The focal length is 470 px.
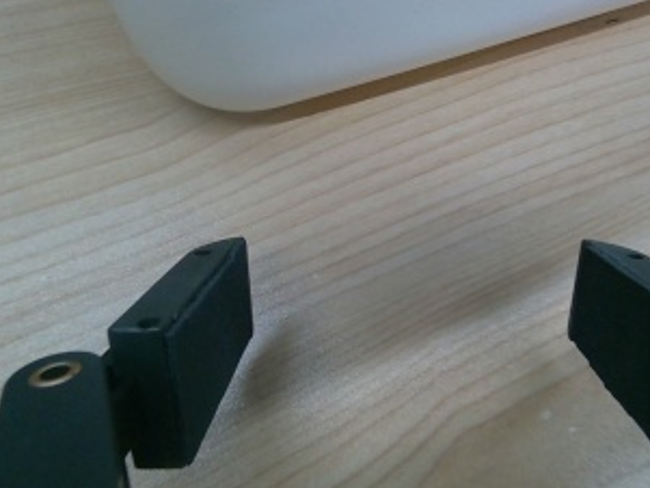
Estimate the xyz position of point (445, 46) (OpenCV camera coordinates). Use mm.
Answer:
(36, -58, 135)

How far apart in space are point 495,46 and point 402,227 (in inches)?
3.18

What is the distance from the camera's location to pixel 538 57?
155 millimetres

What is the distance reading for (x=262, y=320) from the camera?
4.64 inches

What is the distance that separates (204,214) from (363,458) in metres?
0.075

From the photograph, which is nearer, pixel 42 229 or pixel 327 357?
pixel 327 357

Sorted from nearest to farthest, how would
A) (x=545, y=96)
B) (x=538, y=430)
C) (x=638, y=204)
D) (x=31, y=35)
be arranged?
1. (x=538, y=430)
2. (x=638, y=204)
3. (x=545, y=96)
4. (x=31, y=35)

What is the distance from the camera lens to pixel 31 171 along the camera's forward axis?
14.4cm

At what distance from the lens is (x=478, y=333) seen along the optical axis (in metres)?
0.112

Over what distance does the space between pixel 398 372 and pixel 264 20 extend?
8.8 centimetres

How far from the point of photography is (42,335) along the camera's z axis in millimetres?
120

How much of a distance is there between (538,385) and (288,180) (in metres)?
0.085

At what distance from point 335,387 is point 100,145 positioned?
0.101 metres

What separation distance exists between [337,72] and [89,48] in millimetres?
95

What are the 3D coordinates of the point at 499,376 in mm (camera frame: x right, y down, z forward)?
(41, 31, 107)

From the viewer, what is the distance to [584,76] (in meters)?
0.149

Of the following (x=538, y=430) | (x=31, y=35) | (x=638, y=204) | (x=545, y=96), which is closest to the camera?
(x=538, y=430)

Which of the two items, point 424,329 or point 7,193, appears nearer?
point 424,329

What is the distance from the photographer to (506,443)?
10.1cm

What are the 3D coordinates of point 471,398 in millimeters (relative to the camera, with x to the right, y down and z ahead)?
(34, 36, 106)

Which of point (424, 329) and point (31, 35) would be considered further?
point (31, 35)

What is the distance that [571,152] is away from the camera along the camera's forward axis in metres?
0.135

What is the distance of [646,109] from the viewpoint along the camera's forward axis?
0.141 meters
